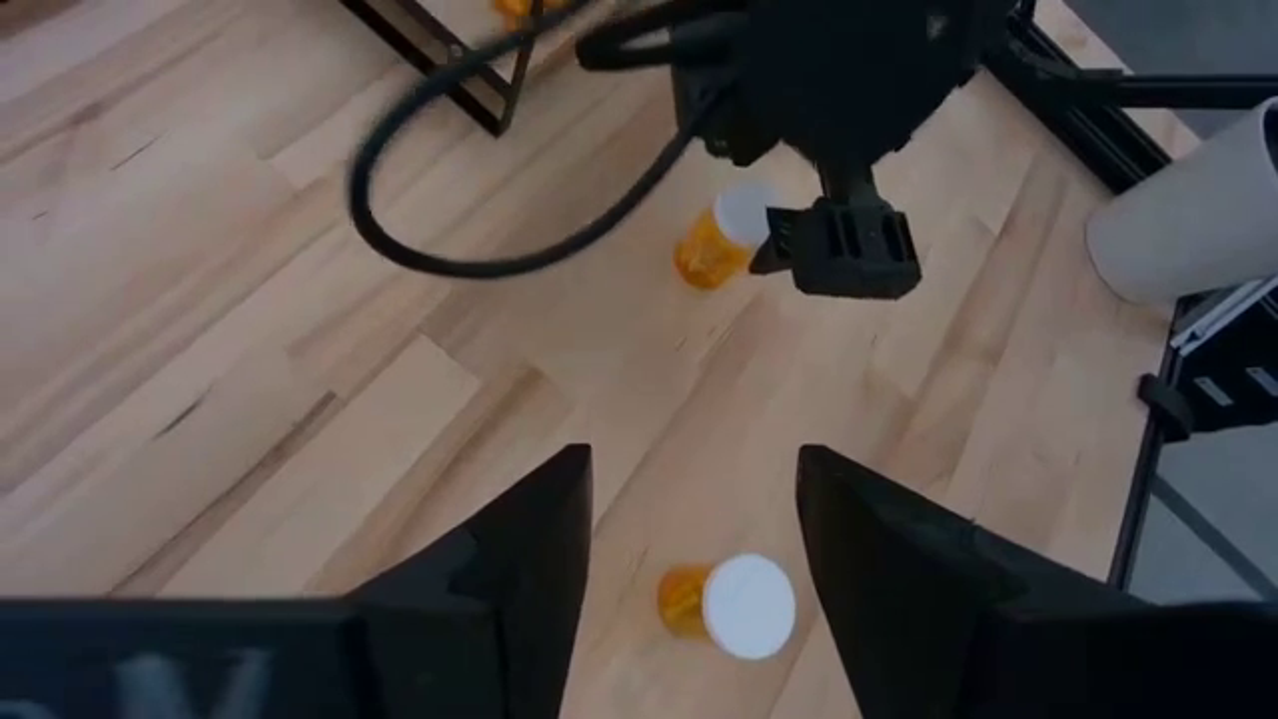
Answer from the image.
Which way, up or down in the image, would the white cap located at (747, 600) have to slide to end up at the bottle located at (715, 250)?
up
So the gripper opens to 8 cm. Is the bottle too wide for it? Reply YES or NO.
NO
